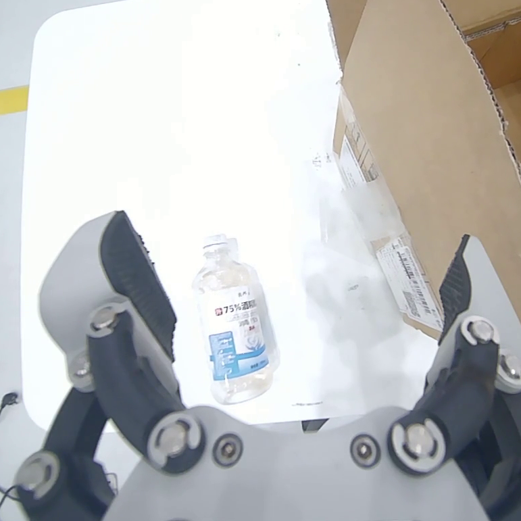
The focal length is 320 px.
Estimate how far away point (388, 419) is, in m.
0.062
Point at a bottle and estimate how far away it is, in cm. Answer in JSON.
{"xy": [228, 309], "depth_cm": 33.8}
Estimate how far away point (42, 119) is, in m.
0.447
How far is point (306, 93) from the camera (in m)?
0.439
